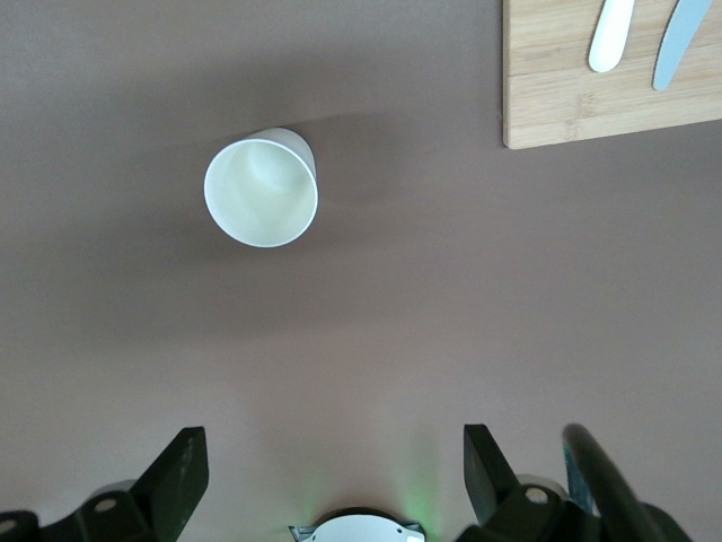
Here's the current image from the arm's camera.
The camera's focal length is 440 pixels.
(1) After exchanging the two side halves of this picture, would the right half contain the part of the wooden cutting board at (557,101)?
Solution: no
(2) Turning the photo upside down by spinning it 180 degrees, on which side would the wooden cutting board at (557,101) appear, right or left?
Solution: left
